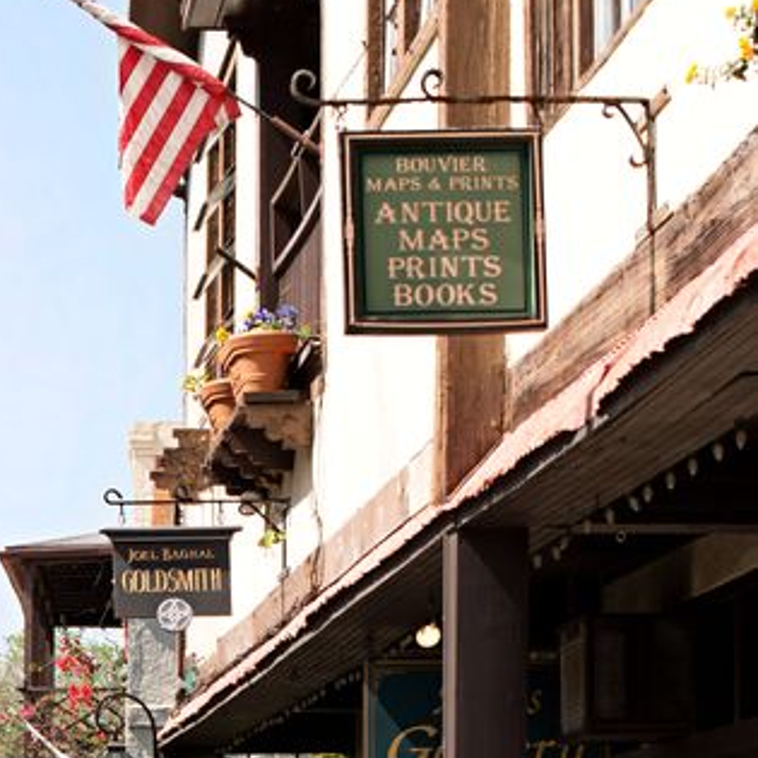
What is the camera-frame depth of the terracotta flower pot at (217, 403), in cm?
1946.9
